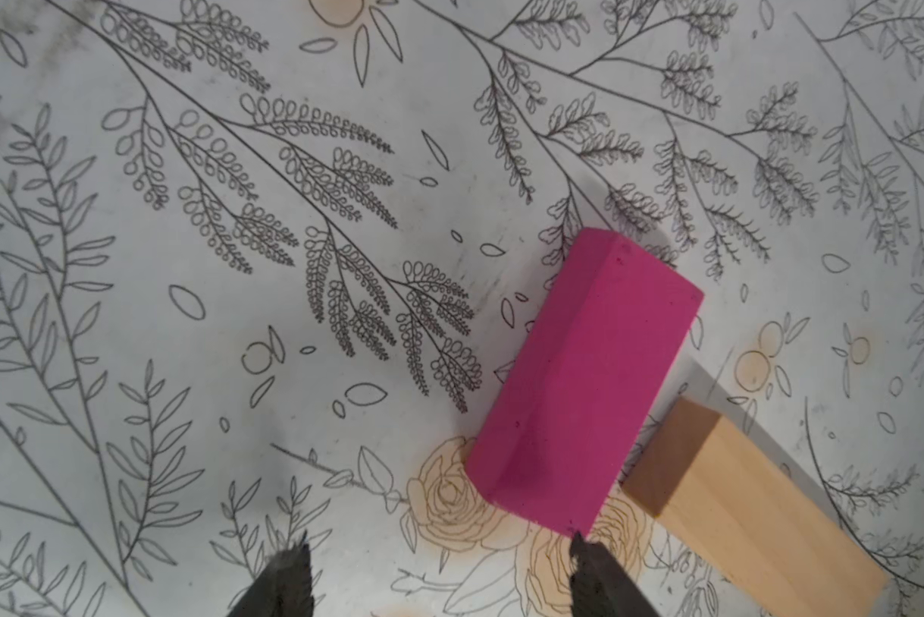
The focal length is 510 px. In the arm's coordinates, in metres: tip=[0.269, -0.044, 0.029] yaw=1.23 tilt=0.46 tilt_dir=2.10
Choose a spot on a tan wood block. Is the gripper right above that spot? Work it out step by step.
Tan wood block: at (704, 478)
Going straight down, the gripper lands at: (399, 501)
Gap right in the picture ≈ 0.074 m
Gap up in the picture ≈ 0.001 m
Picture right, in the arm's axes = (cos(yaw), sin(yaw)) = (cos(1.23), sin(1.23)) = (0.334, 0.942)
Picture up, in the arm's axes = (-sin(yaw), cos(yaw)) = (-0.942, 0.334)
Move = gap right × picture right + gap up × picture up = 0.074 × (0.334, 0.942) + 0.001 × (-0.942, 0.334) = (0.024, 0.070) m
Target = tip + move = (0.269, -0.044) + (0.024, 0.070) = (0.293, 0.026) m
Length of the move = √(0.024² + 0.070²) = 0.074 m
Lined up (within 0.02 m)? 0.074 ≥ 0.02, so no
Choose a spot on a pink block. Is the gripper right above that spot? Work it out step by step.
Pink block: at (613, 323)
Going straight down, the gripper lands at: (399, 501)
Gap right in the picture ≈ 0.044 m
Gap up in the picture ≈ 0.039 m
Picture right, in the arm's axes = (cos(yaw), sin(yaw)) = (cos(1.23), sin(1.23)) = (0.334, 0.942)
Picture up, in the arm's axes = (-sin(yaw), cos(yaw)) = (-0.942, 0.334)
Move = gap right × picture right + gap up × picture up = 0.044 × (0.334, 0.942) + 0.039 × (-0.942, 0.334) = (-0.022, 0.054) m
Target = tip + move = (0.269, -0.044) + (-0.022, 0.054) = (0.247, 0.010) m
Length of the move = √((-0.022)² + 0.054²) = 0.058 m
Lined up (within 0.02 m)? 0.058 ≥ 0.02, so no
